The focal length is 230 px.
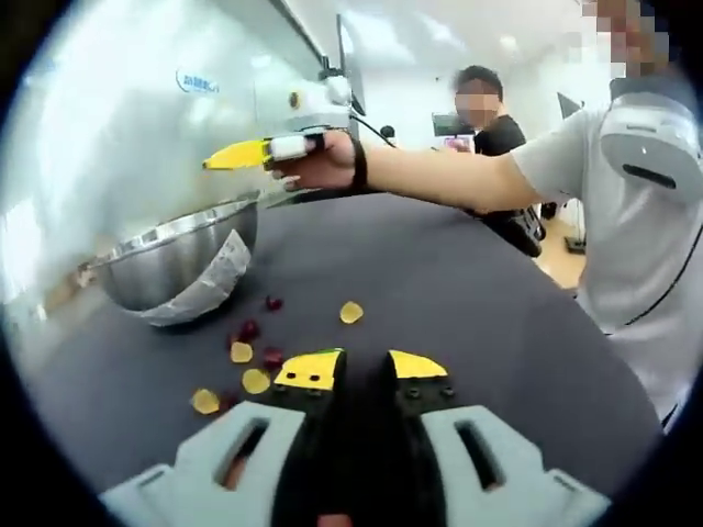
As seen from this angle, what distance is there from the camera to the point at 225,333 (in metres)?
0.169

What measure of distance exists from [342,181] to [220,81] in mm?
854

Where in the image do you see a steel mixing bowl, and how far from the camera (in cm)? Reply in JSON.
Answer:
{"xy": [181, 258], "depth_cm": 12.3}

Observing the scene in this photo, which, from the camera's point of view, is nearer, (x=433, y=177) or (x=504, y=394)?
(x=504, y=394)

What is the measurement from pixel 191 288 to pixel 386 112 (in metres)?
3.696

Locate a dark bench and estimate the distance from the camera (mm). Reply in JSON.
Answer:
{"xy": [461, 296], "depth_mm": 179}

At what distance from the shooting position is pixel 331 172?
30.1cm

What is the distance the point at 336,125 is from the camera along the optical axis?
25.6 centimetres

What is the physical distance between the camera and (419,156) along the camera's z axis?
29.7 cm

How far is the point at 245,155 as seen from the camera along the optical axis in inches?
7.81

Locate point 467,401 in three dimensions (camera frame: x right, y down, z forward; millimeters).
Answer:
(56, 75, 93)

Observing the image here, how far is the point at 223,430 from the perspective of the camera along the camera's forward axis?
0.045 metres

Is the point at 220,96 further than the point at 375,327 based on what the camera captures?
Yes

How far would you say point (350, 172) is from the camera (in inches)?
12.09

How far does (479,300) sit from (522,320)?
0.138ft

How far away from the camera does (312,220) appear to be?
519 millimetres

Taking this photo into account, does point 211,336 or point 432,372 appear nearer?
point 432,372

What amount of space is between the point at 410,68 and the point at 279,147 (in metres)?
3.766

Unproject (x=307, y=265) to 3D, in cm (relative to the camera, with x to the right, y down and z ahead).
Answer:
(-6.4, 1.1, 28.4)
